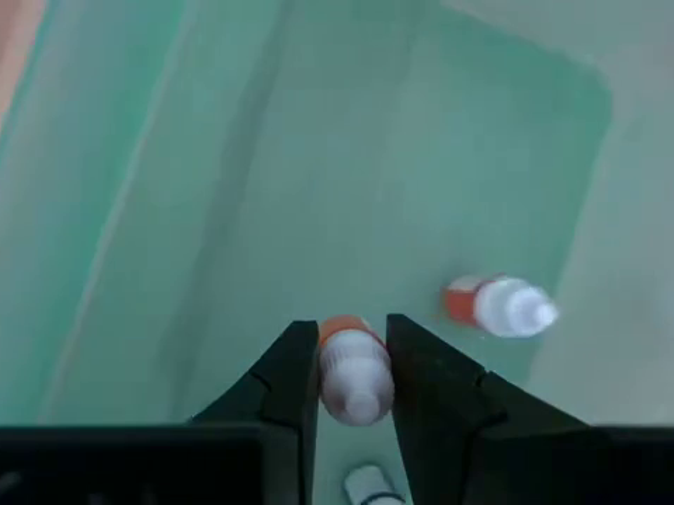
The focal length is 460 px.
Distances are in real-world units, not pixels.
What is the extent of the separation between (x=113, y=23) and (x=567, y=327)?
0.204 meters

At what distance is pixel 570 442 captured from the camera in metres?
0.042

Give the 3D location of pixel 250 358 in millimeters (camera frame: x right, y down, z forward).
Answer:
(-31, 38, 161)

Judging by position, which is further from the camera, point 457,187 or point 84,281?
point 457,187

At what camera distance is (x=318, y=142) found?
167 millimetres

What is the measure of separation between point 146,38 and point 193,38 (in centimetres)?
1.6

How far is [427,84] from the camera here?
175 millimetres

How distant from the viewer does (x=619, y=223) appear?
0.188 metres

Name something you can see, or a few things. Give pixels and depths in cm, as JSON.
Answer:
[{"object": "orange-red cap", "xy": [344, 326], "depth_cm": 10.5}]

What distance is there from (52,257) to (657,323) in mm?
231

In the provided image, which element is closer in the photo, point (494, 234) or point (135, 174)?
point (135, 174)

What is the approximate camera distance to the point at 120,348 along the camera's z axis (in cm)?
15.3

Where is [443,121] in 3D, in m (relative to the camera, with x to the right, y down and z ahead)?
(0.040, -0.050, 0.176)

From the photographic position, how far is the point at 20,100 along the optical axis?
0.149m

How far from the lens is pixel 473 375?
74 mm

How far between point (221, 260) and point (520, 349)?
119 millimetres

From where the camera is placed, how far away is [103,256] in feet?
0.502

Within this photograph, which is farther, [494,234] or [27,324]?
[494,234]
